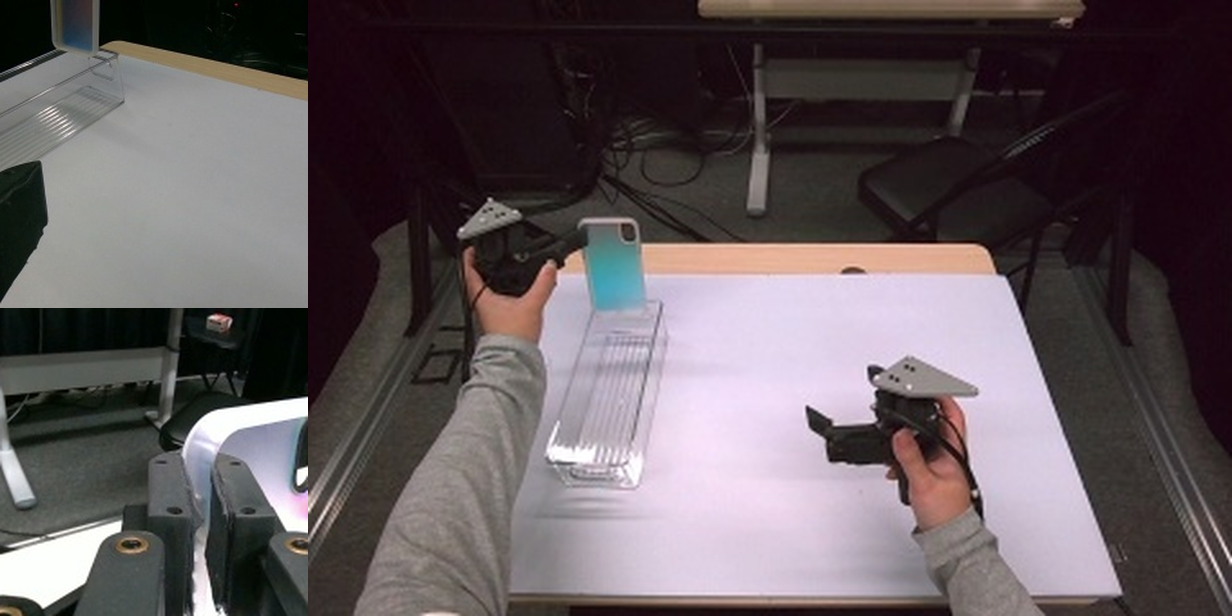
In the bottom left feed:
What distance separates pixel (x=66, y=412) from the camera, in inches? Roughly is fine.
~80 in
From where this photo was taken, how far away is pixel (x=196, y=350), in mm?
~2290 mm
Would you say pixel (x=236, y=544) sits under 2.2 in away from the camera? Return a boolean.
False
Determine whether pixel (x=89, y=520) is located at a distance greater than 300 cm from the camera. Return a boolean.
False
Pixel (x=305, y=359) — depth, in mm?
~1392 mm
